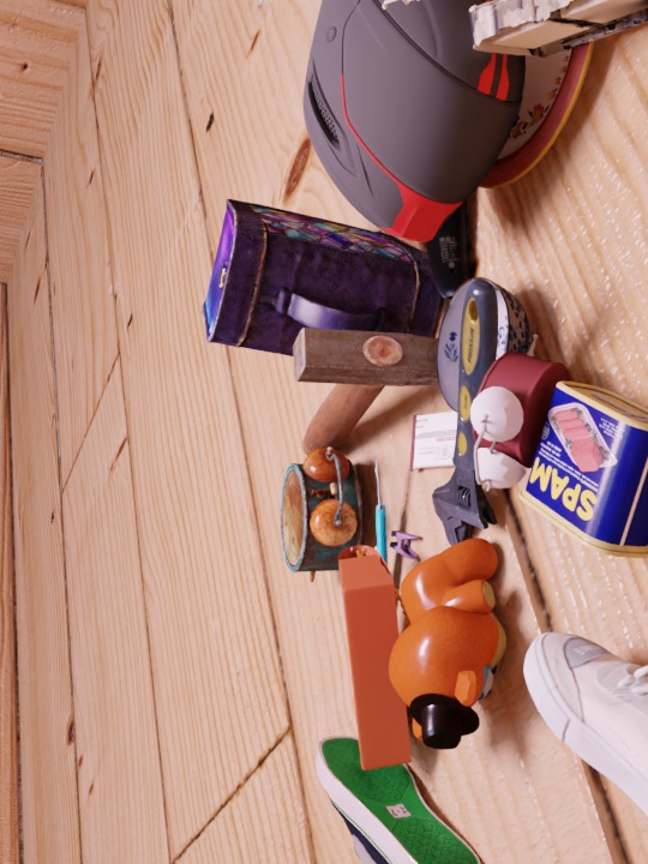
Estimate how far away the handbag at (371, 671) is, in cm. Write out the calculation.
Opposite edges: (362, 545), (386, 767)
Physical size ≈ 20.4 cm
Size in the image = √((386 − 362)² + (767 − 545)²) = 223 px
Focal length ≈ 1100 px
Depth = focal length × physical size ÷ size in the image = 1100 × 20.4 ÷ 223 = 100.6 cm
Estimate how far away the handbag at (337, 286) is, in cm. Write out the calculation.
Opposite edges: (212, 268), (438, 314)
Physical size ≈ 22.5 cm
Size in the image = √((438 − 212)² + (314 − 268)²) = 231 px
Depth = focal length × physical size ÷ size in the image = 1100 × 22.5 ÷ 231 = 107.1 cm
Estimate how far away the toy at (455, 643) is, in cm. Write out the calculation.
Opposite edges: (469, 538), (439, 749)
Physical size ≈ 17.6 cm
Size in the image = √((469 − 439)² + (749 − 538)²) = 213 px
Depth = focal length × physical size ÷ size in the image = 1100 × 17.6 ÷ 213 = 90.9 cm
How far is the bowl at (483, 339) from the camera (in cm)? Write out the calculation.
Opposite edges: (519, 302), (440, 389)
Physical size ≈ 9.9 cm
Size in the image = √((519 − 440)² + (389 − 302)²) = 118 px
Depth = focal length × physical size ÷ size in the image = 1100 × 9.9 ÷ 118 = 92.3 cm
